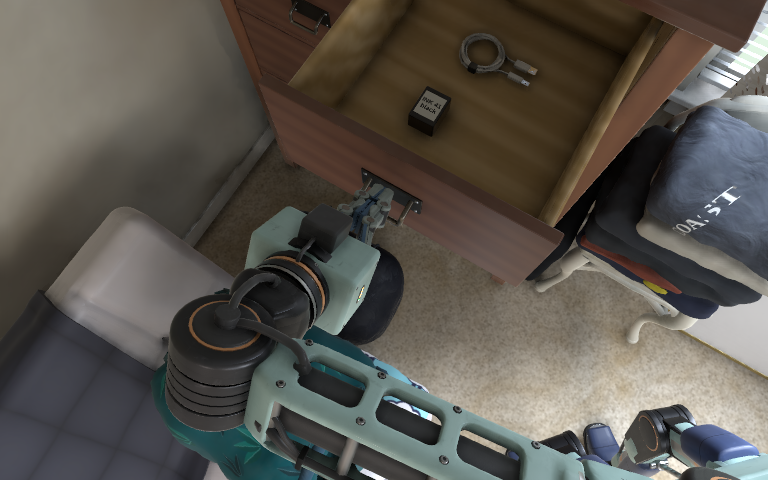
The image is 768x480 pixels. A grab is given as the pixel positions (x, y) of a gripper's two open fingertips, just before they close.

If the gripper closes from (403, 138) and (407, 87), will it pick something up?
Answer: No

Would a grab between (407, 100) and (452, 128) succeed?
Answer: Yes

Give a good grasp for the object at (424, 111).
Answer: [[410, 105], [448, 125]]

